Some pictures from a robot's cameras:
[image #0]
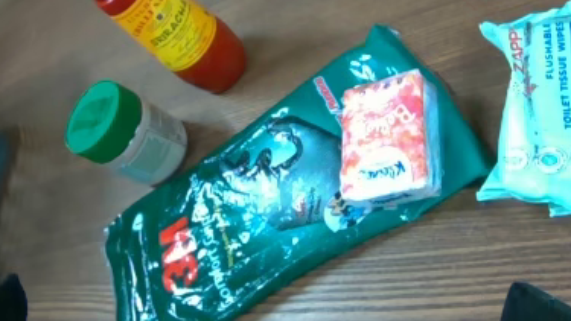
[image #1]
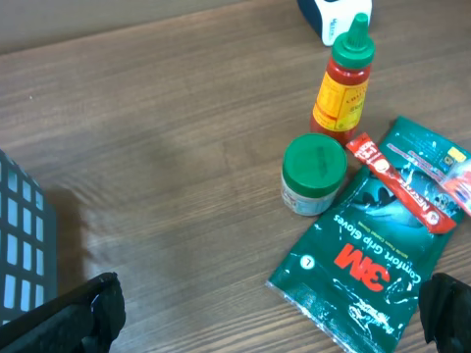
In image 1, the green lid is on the right.
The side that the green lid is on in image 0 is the left.
